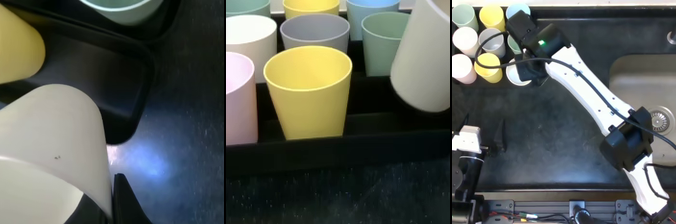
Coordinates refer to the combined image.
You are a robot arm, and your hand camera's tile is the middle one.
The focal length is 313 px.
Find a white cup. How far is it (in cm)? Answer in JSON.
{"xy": [448, 42], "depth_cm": 18.9}
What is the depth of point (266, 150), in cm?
26.2
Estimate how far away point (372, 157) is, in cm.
28.4
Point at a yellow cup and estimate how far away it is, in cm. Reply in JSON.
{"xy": [307, 90], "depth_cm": 23.6}
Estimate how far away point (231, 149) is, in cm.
25.7
